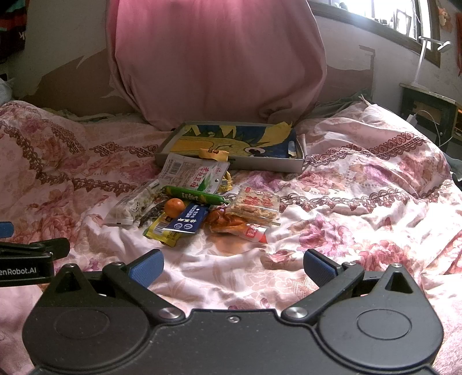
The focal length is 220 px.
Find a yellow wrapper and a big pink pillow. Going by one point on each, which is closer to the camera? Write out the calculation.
Yellow wrapper: pixel (214, 153), depth: about 46.3 cm
Big pink pillow: pixel (216, 58), depth: about 69.3 cm
Depths: 46.3 < 69.3
Answer: yellow wrapper
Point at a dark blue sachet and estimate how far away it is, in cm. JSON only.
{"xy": [188, 221], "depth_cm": 31.2}
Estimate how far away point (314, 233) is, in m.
0.342
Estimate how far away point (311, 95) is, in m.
0.673
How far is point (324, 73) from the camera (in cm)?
59.1
